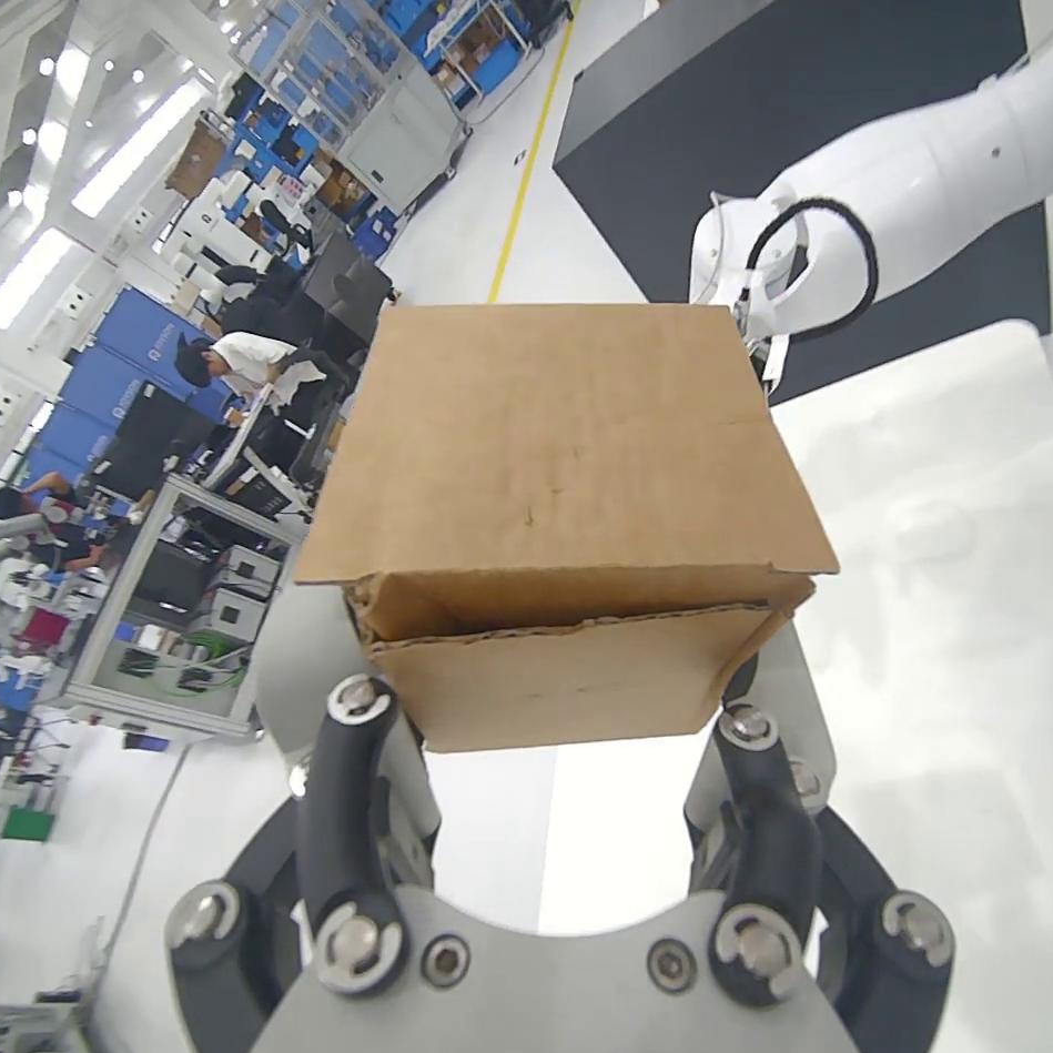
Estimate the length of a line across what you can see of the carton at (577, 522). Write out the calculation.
True size: about 8.5 cm
Opposite edges: (308, 536), (815, 510)
Apparent size = sqrt((815 - 308)^2 + (536 - 510)^2) = 508 px
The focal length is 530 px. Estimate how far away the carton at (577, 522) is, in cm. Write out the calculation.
Distance = focal length * true size / apparent size = 530 * 8.5 / 508 = 8.9 cm
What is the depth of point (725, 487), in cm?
9.2
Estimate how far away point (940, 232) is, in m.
0.33
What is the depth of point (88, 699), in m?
2.31
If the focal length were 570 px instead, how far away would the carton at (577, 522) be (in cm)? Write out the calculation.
Distance = focal length * true size / apparent size = 570 * 8.5 / 508 = 9.5 cm
